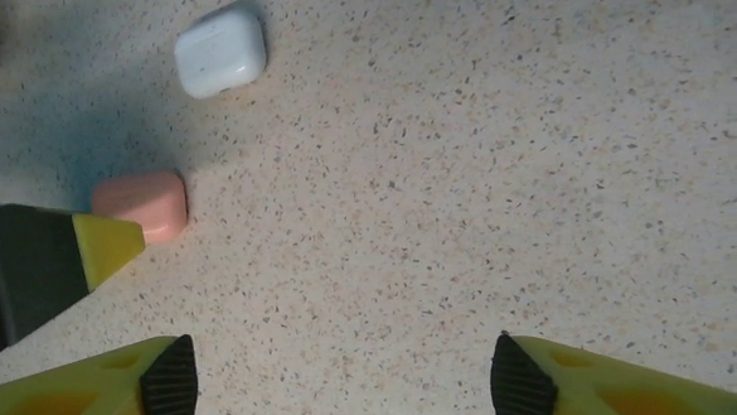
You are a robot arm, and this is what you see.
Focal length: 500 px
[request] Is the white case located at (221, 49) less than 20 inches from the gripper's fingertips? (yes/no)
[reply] Yes
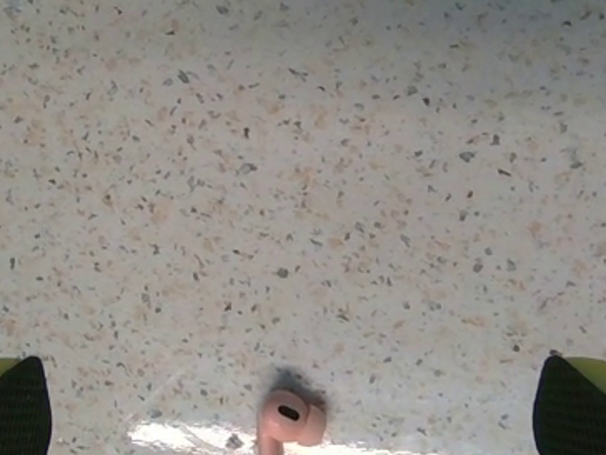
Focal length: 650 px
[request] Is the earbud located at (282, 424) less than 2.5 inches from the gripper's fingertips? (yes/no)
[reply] No
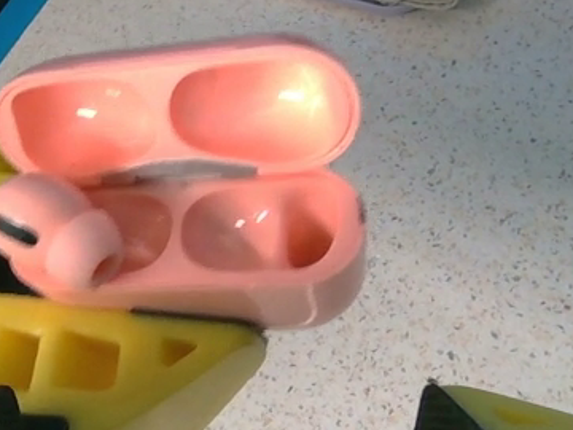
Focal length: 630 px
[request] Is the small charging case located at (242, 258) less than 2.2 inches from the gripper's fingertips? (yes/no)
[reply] Yes
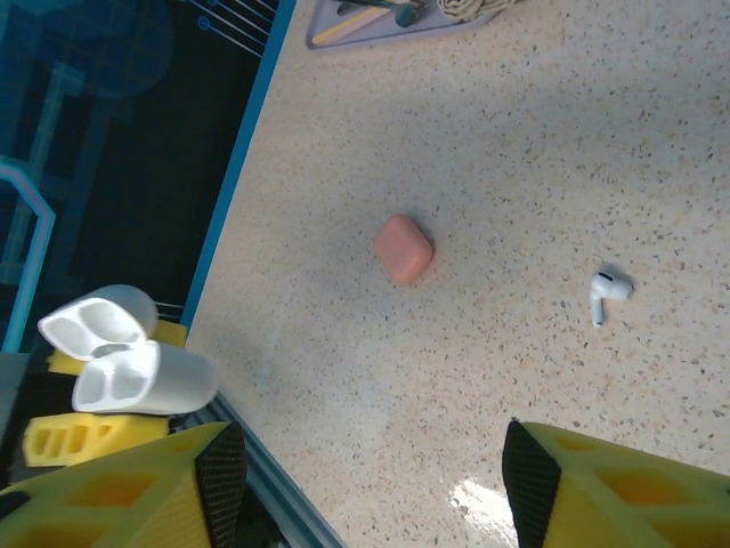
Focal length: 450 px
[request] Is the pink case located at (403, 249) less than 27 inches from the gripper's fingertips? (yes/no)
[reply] Yes
